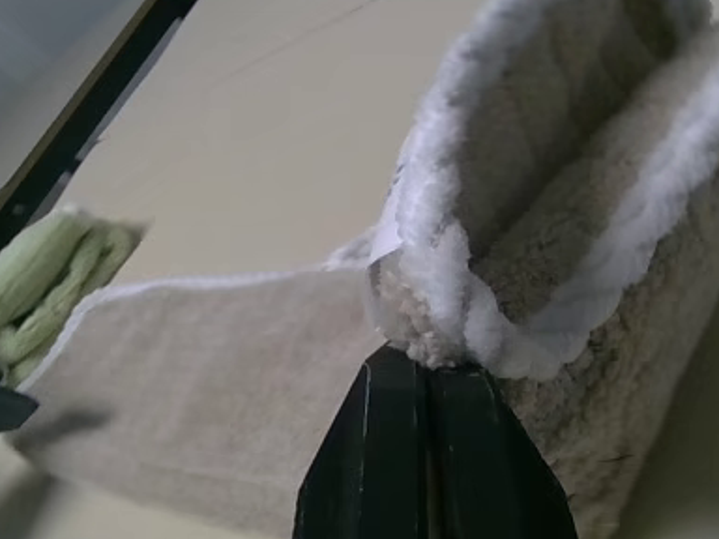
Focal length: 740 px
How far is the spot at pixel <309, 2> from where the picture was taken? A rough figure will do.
0.64 metres.
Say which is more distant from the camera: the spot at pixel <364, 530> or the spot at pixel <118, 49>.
The spot at pixel <118, 49>.
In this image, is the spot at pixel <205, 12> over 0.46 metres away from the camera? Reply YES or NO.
YES.
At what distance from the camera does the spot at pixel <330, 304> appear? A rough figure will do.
0.30 metres.
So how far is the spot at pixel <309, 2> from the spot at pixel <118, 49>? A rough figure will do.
0.89 metres.
